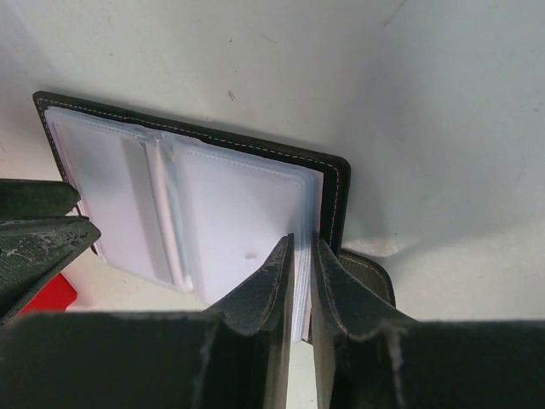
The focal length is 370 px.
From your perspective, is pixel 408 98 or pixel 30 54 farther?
pixel 30 54

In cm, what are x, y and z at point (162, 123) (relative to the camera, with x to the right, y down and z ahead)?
(-4.6, -3.4, 15.8)

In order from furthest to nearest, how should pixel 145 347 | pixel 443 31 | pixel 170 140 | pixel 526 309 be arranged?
pixel 170 140
pixel 526 309
pixel 443 31
pixel 145 347

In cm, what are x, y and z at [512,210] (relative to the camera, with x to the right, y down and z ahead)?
(7.6, 0.2, 10.9)

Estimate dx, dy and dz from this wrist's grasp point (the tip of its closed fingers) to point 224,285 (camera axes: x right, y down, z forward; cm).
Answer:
(-3.6, 2.4, 3.9)

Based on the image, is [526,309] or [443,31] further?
[526,309]

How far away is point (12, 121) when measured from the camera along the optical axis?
0.217 m

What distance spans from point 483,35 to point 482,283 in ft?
0.279

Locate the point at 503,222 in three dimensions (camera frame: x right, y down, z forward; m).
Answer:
(0.075, 0.006, 0.112)

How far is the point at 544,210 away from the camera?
4.10 inches

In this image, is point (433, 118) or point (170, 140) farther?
point (170, 140)

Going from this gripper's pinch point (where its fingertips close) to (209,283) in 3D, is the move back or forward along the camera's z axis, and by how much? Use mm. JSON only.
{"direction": "forward", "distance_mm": 43}

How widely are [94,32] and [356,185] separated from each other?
0.398 feet

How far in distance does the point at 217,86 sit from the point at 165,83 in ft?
0.082

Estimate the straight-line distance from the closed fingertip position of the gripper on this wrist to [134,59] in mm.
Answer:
100

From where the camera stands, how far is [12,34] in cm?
17.8

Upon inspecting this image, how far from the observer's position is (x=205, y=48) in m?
0.133

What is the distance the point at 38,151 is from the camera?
221 mm

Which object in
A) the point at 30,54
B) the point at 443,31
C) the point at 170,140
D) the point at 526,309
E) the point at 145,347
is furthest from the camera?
the point at 30,54

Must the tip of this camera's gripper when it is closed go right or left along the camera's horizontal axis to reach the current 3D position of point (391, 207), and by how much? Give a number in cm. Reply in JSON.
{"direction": "right", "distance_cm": 3.1}

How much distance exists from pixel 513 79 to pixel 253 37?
8.0 cm

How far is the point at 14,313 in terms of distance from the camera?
0.160m

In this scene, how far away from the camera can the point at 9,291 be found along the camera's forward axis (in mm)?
160

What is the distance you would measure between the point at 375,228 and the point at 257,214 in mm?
48

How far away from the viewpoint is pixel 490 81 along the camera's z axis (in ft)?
0.310

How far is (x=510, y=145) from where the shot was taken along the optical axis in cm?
10.0

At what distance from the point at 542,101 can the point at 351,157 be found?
2.29 inches
